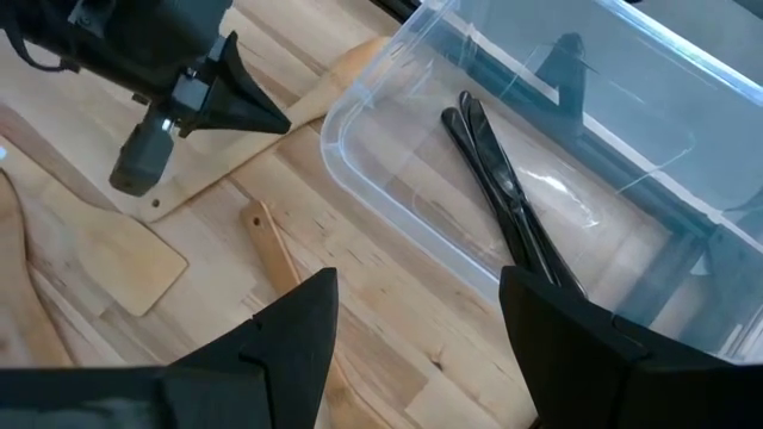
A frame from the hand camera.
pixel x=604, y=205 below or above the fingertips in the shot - above
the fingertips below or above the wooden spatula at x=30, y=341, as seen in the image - above
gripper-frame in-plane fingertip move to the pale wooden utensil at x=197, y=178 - 0.193 m left / 0.039 m down
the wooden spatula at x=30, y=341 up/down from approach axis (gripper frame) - 0.167 m down
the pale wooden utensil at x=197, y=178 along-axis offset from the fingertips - 0.257 m
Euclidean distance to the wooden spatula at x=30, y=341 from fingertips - 0.410 m
